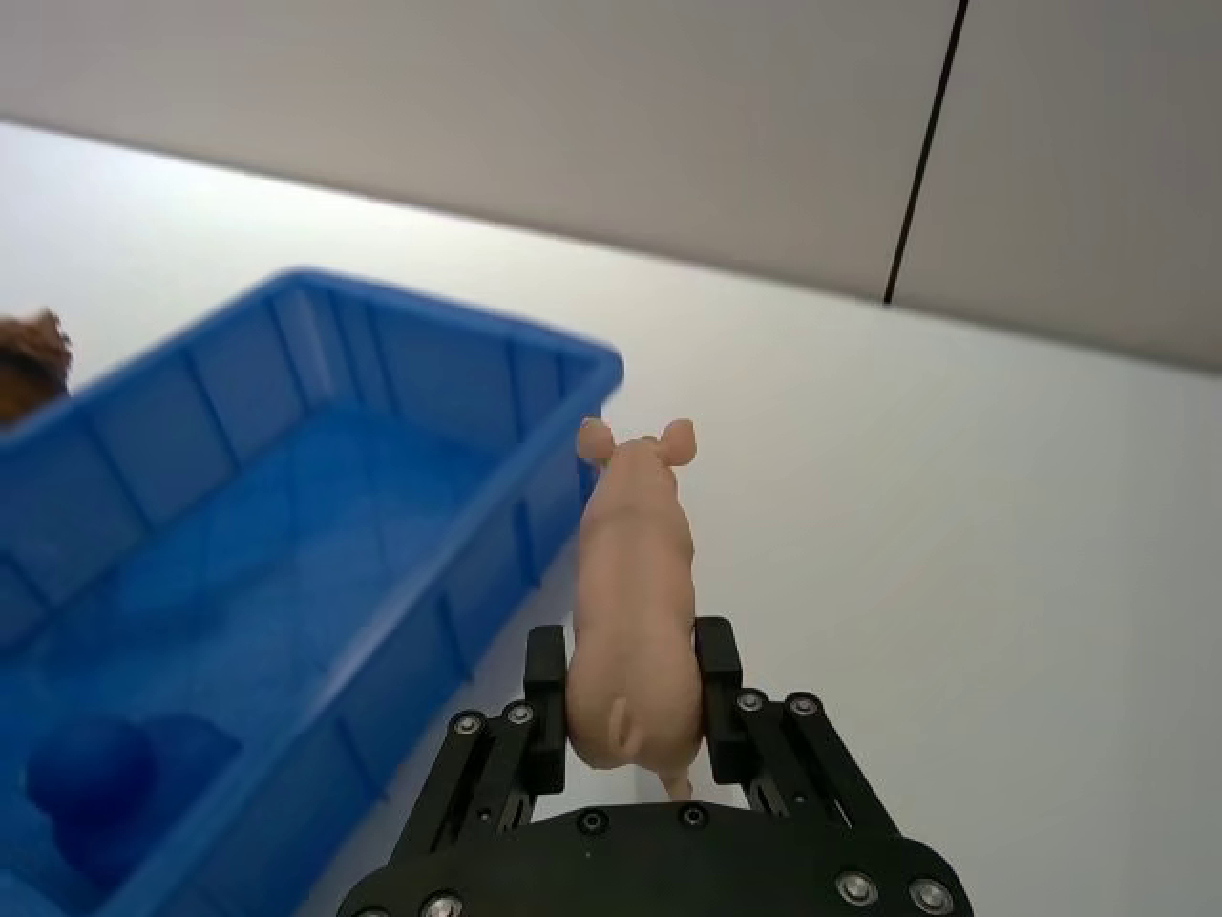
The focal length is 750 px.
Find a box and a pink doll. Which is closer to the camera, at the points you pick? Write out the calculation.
Box: at (440, 327), depth: about 32.4 cm
Pink doll: at (632, 574), depth: about 16.6 cm
Comparison: 16.6 < 32.4
Closer to the camera: pink doll
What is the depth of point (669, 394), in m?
0.399
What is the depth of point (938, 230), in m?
0.430
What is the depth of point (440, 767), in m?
0.138
